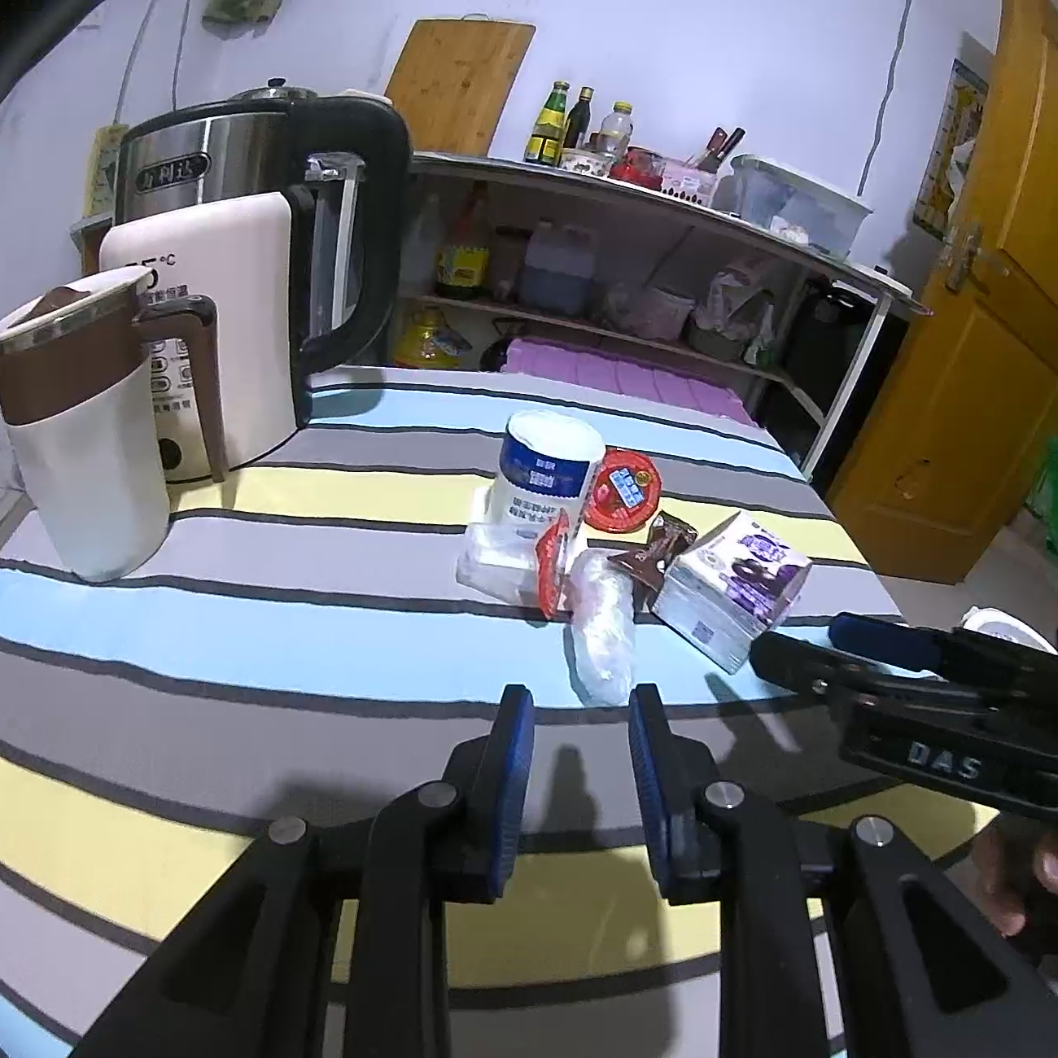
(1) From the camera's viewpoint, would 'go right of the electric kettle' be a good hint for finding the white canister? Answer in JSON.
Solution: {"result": "yes"}
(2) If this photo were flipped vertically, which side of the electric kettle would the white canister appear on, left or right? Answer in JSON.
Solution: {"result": "right"}
